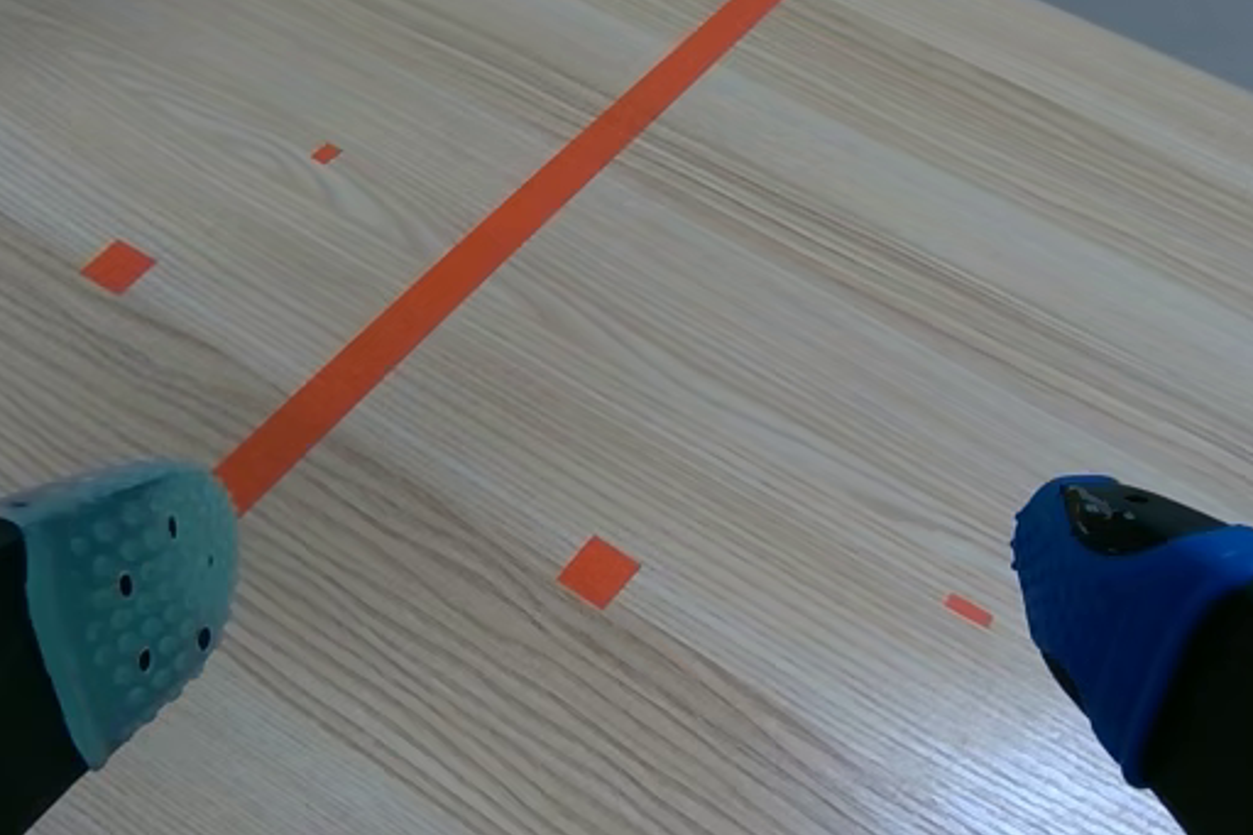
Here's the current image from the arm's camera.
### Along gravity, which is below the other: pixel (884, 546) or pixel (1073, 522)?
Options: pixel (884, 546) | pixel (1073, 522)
pixel (884, 546)

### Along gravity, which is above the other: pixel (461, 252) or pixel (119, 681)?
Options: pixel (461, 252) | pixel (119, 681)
pixel (119, 681)

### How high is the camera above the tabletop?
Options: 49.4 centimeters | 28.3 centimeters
28.3 centimeters

